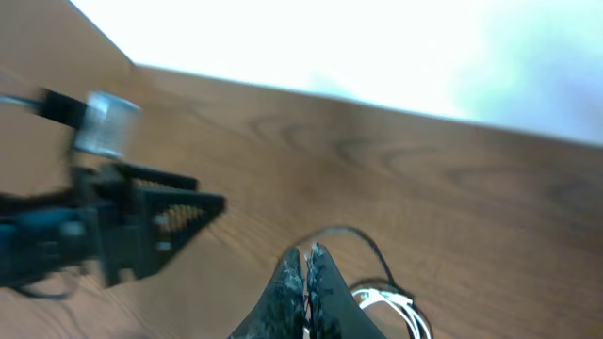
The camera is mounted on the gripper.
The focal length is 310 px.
Operator: From where this photo was taken, how far away is the point at <345, 117>? Answer in millimetres.
Robot: 599 mm from the camera.
Operator: Say which is more distant from the camera: the point at <108, 52> or the point at <343, 25>.
Robot: The point at <108, 52> is more distant.
Operator: What's the distance to the point at <196, 323> from the camera position? Answer in millimetres.
Robot: About 503 mm.
